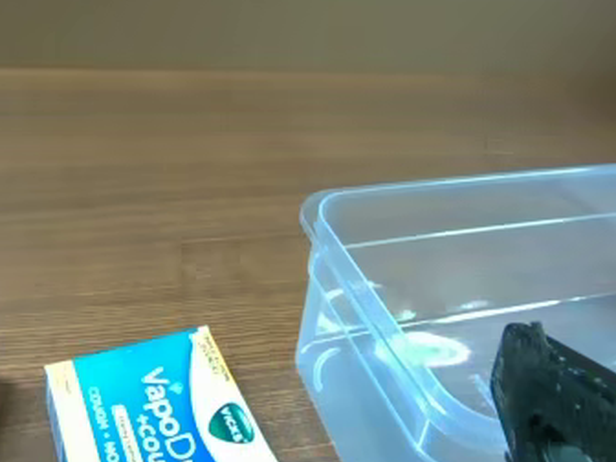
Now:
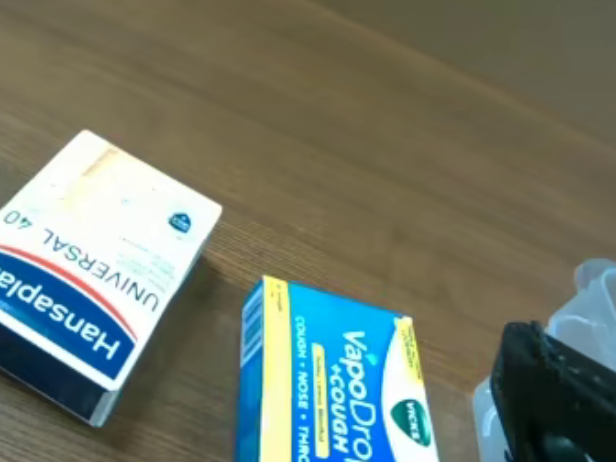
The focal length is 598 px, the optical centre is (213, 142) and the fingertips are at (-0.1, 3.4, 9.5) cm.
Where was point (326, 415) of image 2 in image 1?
out of view
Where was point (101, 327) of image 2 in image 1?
out of view
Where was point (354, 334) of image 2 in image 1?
[152, 374]
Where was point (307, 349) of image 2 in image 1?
[107, 417]
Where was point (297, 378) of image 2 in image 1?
[105, 451]
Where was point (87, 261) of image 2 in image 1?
out of view
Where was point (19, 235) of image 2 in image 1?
out of view
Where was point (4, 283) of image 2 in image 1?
out of view
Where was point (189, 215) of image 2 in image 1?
out of view
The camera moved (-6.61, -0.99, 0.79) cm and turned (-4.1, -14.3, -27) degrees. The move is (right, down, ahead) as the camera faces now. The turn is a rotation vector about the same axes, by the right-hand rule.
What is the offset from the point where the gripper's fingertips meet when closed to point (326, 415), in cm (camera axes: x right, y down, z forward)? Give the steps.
Match in image 1: out of view, so can't triangulate
Depth by eye ≈ 23.7 cm
Right of the camera = (x - centre x) · depth / focal length = (326 - 213) · 23.7 / 598 = 4.5 cm
Down from the camera = (y - centre y) · depth / focal length = (415 - 142) · 23.7 / 598 = 10.8 cm
From the fingertips = (right, down, depth) - fingertips = (4.5, 10.8, 23.7) - (-0.1, 3.4, 9.5) = (4.6, 7.4, 14.2) cm
Between the fingers? no
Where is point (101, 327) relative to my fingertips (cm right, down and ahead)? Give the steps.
Match in image 1: out of view, so can't triangulate
Depth by eye ≈ 22.1 cm
Right of the camera = (x - centre x) · depth / focal length = (101 - 213) · 22.1 / 598 = -4.1 cm
Down from the camera = (y - centre y) · depth / focal length = (327 - 142) · 22.1 / 598 = 6.8 cm
From the fingertips = (right, down, depth) - fingertips = (-4.1, 6.8, 22.1) - (-0.1, 3.4, 9.5) = (-4.0, 3.4, 12.6) cm
Between the fingers? no
